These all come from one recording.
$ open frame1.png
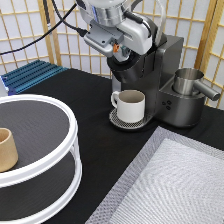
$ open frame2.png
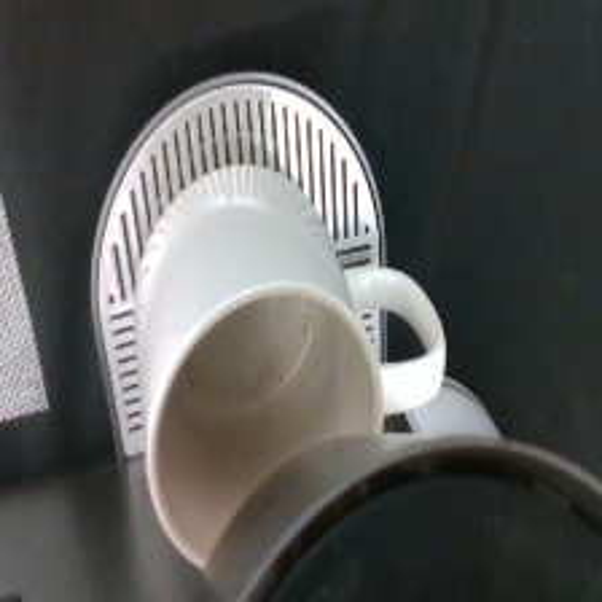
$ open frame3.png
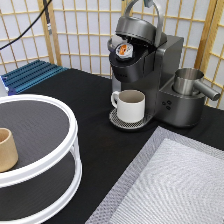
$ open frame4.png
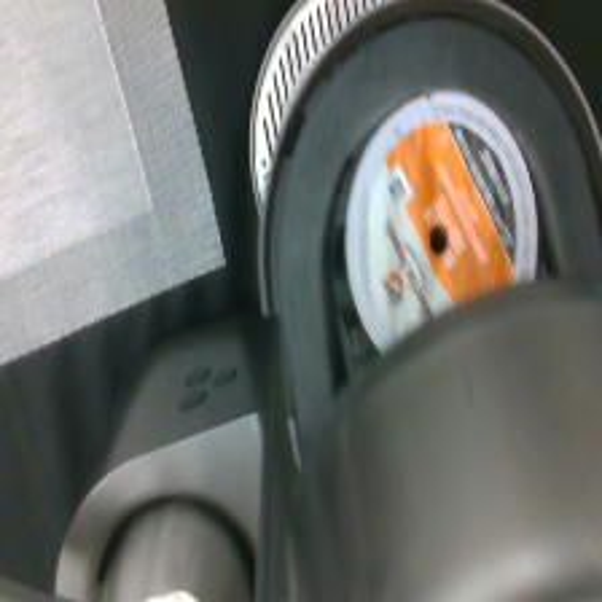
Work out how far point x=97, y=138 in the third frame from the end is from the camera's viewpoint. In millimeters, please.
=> 319 mm
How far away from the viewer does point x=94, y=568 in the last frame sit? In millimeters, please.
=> 377 mm
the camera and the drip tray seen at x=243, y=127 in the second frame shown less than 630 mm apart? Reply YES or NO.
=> YES
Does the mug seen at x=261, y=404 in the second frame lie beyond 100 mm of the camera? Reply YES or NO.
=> YES
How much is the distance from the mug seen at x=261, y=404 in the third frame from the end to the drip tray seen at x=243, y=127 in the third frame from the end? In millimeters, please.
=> 98 mm
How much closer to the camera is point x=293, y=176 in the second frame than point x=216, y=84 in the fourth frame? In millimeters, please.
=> 124 mm
